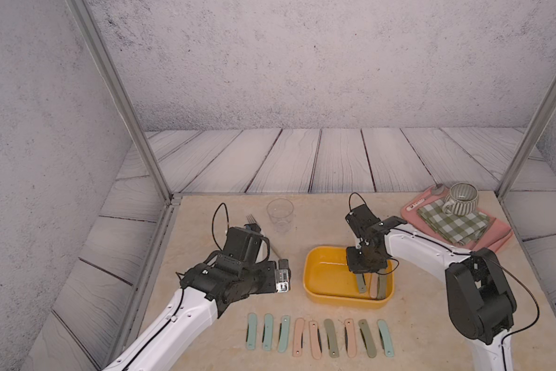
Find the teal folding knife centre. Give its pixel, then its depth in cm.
(385, 340), 89.2 cm
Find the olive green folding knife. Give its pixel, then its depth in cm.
(332, 345), 89.0 cm
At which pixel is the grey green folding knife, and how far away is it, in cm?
(368, 338), 90.3 cm
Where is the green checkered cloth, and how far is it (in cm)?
(461, 230), 112.0 cm
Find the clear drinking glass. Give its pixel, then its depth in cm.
(281, 218), 114.7 cm
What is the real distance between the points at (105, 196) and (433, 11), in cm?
94.0
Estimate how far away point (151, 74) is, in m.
0.947
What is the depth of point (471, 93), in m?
0.996
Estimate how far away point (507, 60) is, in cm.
92.1
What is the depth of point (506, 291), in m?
0.578
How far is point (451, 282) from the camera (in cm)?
55.9
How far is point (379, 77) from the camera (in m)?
0.963
